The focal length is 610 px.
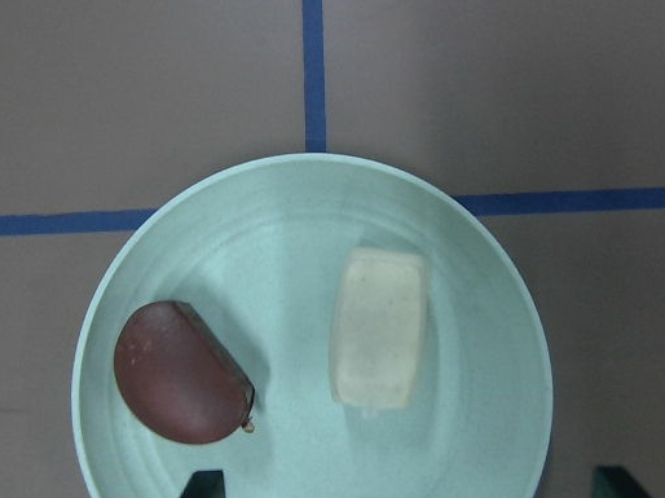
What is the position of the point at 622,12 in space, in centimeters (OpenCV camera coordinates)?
(14.2, -11.6, 29.2)

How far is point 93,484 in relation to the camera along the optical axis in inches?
10.55

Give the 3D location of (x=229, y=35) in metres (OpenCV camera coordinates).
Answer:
(-0.051, -0.106, 0.307)

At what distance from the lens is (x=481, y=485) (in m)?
0.273

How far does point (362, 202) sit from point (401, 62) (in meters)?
0.073

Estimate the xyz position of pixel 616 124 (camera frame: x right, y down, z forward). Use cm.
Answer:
(13.8, -6.1, 28.9)

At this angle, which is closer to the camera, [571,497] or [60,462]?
[571,497]

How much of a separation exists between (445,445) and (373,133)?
15.5 cm

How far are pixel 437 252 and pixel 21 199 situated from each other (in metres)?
0.208

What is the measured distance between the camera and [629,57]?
0.952ft

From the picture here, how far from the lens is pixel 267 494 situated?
0.947ft

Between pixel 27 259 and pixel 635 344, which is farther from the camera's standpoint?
pixel 27 259

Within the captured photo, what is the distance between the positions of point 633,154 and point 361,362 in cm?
16.7

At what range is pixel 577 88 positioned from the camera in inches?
11.48

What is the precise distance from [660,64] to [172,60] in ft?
0.787

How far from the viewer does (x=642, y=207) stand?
0.938 ft

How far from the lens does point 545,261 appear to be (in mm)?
288

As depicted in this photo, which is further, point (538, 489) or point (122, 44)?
point (122, 44)

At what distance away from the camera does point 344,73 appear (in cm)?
30.1

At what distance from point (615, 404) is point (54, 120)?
1.010 feet

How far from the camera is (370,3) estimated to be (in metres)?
0.302
